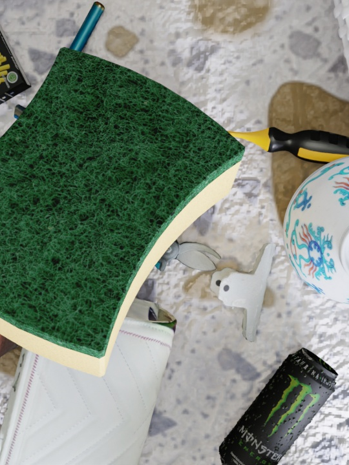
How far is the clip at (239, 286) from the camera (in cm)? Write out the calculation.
Edges: (272, 243), (249, 341)
Actual size across the view ≈ 9.9 cm
Size in the image = sqrt((272 - 249)^2 + (341 - 243)^2) = 101 px
Focal length ≈ 590 px
Depth = focal length * actual size / size in the image = 590 * 9.9 / 101 = 57.8 cm
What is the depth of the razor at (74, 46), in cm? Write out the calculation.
Edges: (103, 5), (17, 118)
Actual size across the view ≈ 14.5 cm
Size in the image = sqrt((103 - 17)^2 + (118 - 5)^2) = 142 px
Depth = focal length * actual size / size in the image = 590 * 14.5 / 142 = 60.2 cm
